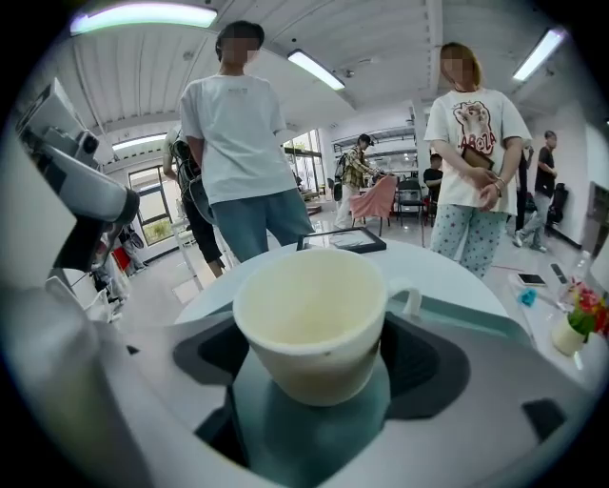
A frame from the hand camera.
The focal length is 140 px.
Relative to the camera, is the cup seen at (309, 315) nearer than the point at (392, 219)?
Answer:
Yes
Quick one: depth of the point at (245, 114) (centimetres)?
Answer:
41 centimetres
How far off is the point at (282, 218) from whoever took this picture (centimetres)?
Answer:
57 centimetres
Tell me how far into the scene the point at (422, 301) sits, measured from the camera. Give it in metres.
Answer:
0.14 metres
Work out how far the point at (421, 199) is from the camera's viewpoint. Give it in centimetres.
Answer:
232 centimetres
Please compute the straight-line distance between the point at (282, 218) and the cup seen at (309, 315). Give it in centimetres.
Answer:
51 centimetres
